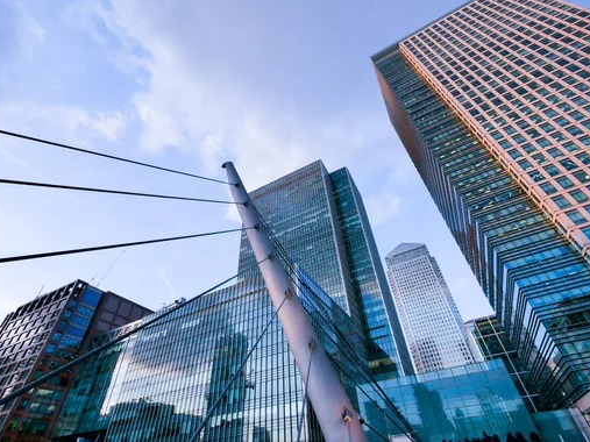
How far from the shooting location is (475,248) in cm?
7494

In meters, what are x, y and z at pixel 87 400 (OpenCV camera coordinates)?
(-45.44, 39.46, 70.10)

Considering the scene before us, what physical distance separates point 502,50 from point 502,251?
185 feet

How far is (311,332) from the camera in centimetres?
1024

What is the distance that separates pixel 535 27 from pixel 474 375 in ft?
290

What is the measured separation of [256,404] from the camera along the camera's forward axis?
48.7 m

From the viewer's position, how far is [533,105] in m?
63.0

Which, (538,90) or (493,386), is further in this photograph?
(538,90)

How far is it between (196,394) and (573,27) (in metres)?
112

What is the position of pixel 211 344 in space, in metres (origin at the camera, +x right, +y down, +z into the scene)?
(-15.93, 23.58, 60.52)

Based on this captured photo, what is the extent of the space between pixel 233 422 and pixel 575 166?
224 feet

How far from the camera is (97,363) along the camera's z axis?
76230 millimetres

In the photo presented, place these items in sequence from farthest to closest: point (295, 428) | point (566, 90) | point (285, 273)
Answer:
point (566, 90) → point (295, 428) → point (285, 273)

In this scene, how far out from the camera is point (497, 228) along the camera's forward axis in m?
56.5

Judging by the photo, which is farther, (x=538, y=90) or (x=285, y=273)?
(x=538, y=90)

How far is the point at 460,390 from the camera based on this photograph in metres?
33.3

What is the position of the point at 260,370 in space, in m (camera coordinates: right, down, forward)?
(-5.67, 24.30, 51.62)

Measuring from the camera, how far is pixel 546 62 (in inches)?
2707

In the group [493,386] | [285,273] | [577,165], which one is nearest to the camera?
[285,273]

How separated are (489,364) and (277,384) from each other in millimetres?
29689

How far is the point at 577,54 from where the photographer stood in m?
66.3

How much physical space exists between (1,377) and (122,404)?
38054 millimetres
